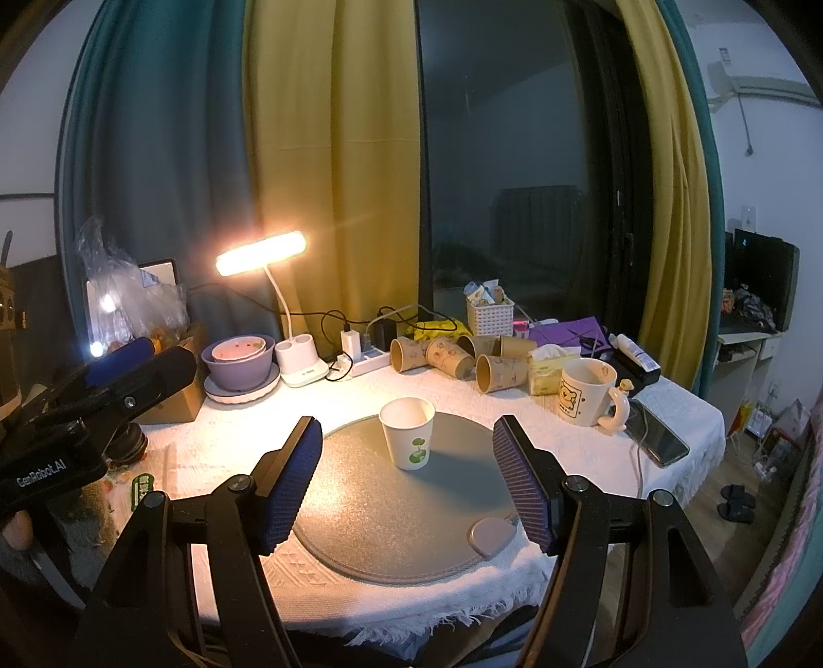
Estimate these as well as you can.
Prompt: To slide the lamp at column 301, row 367 until it touches the white bear mug at column 587, row 390, which way, left or right, must the lamp at column 301, row 367 be pushed as seen in the image?
Response: Right

Prompt: Looking at a see-through print of this image from the printed side, is the lamp at column 301, row 367 to the left or right of the white bear mug at column 587, row 390?
Response: Left

